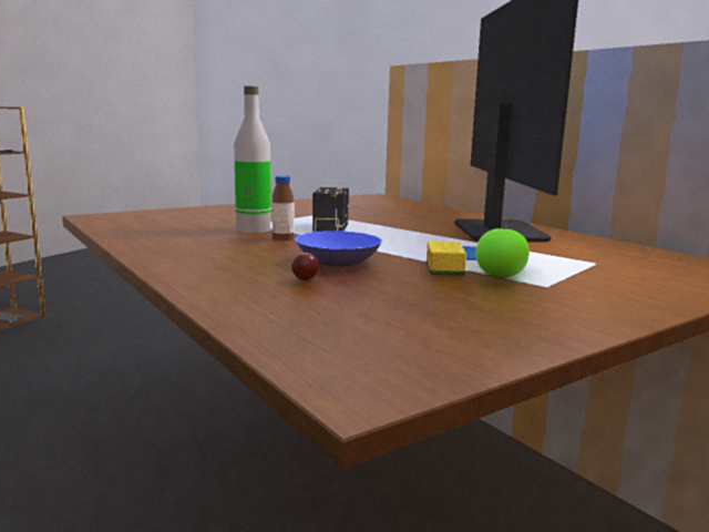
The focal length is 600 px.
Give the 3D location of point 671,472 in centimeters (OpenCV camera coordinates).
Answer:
(68.6, 44.6, 129.6)

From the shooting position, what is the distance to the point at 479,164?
1.526 metres

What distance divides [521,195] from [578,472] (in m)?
0.709

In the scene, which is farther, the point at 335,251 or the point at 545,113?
the point at 545,113

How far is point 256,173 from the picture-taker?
4.062 feet

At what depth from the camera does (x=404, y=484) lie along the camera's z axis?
4.696 ft

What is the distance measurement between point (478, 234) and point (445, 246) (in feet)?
0.954

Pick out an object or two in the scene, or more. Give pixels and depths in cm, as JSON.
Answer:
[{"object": "bottle", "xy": [252, 170], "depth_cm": 123.4}, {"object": "monitor", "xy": [531, 101], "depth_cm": 114.9}, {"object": "sponge", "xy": [445, 258], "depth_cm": 96.3}, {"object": "bowl", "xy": [339, 242], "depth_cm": 110.4}]

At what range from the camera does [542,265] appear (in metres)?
1.051

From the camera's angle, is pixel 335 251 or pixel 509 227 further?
pixel 509 227

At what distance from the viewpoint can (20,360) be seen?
2.063m

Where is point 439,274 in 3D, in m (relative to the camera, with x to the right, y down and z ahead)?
(0.138, 0.013, 0.970)

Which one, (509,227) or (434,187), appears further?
(434,187)

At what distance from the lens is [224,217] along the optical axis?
4.751ft

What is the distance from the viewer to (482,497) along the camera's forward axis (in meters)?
1.395

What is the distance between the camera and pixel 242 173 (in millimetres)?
1239

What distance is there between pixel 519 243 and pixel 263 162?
1.884 feet

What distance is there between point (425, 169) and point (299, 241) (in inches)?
33.97
